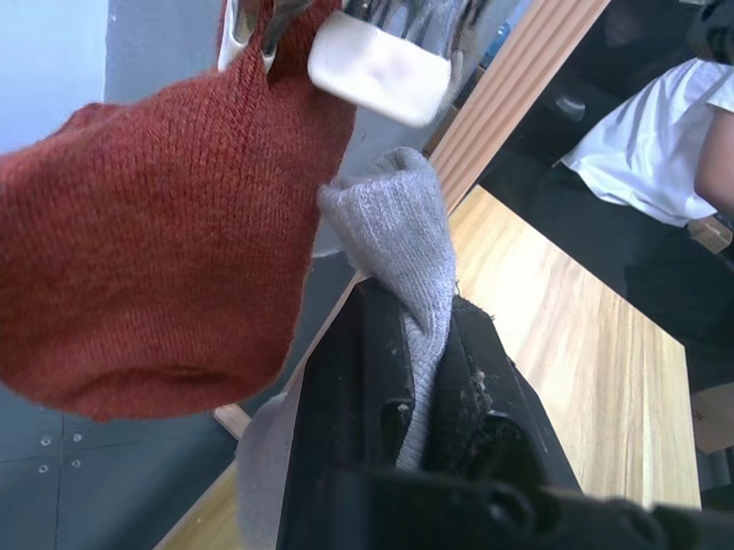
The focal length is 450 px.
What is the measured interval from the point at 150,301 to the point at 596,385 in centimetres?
41.1

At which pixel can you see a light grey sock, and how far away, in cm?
(403,229), 7.5 cm

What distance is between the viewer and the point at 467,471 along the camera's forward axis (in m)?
0.062

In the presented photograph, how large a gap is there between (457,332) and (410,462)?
0.069ft

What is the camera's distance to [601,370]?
41.7cm

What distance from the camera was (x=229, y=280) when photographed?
0.295 feet

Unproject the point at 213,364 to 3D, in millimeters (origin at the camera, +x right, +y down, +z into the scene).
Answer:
(-35, 20, 103)

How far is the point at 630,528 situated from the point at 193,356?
84mm

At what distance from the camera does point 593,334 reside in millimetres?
450

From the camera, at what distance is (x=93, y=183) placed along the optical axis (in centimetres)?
7.3

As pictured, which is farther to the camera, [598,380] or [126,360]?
[598,380]

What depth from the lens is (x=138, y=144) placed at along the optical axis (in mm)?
75

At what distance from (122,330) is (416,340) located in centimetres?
5.7

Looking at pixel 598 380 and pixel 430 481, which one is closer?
pixel 430 481

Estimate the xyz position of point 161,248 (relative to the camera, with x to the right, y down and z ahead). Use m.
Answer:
(-0.037, -0.005, 0.081)

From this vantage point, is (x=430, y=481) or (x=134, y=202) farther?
(x=134, y=202)

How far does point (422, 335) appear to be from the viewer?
0.073 meters

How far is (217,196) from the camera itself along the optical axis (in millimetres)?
80
